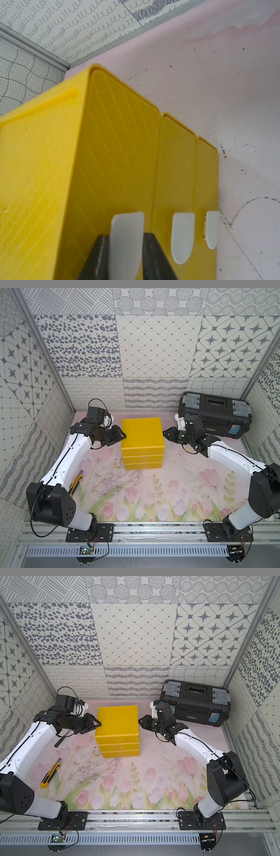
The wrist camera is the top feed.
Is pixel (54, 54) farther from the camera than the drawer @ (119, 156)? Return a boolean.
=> true
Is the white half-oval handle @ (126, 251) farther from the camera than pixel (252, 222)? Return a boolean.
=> false
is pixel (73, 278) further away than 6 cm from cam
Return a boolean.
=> true
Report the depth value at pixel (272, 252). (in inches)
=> It's about 8.2 in away.
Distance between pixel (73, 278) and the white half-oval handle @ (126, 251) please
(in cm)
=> My estimate is 3.0 cm.
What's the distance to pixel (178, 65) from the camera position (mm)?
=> 345 mm, roughly.
